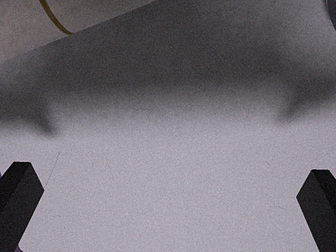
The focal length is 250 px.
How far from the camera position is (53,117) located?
11.4 centimetres

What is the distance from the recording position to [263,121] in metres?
0.124

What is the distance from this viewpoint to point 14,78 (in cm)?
10.1

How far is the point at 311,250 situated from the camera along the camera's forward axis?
223 mm

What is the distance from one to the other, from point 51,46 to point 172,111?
5.4 cm

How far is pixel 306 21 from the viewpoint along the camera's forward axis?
9.5 cm

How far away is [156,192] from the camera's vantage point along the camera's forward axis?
15.4cm

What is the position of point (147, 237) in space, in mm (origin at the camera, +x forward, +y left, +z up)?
(187, 15, -83)

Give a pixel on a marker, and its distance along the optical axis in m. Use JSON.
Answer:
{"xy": [50, 9], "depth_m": 0.070}

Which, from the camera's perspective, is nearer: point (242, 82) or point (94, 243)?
point (242, 82)

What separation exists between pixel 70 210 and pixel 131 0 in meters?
0.133

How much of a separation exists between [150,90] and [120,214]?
9.5 centimetres

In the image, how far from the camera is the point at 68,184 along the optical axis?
0.143 m

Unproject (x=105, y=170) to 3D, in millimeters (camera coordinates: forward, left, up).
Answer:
(138, 34, -24)

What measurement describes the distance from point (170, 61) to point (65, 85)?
4.4 centimetres

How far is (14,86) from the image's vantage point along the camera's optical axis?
103 mm

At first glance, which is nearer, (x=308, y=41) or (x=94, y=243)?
(x=308, y=41)
